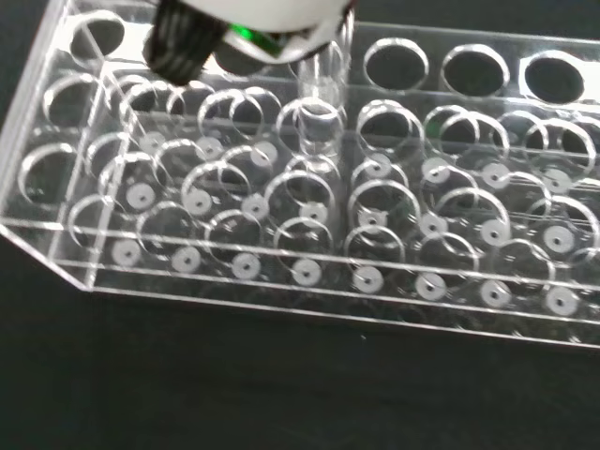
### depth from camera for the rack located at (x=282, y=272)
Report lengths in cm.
Roughly 22.4 cm

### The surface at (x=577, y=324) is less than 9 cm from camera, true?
No

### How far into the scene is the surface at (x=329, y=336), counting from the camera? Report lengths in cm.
Roughly 21.7 cm

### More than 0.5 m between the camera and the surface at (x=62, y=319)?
No

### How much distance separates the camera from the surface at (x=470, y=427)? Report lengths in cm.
Roughly 20.4 cm

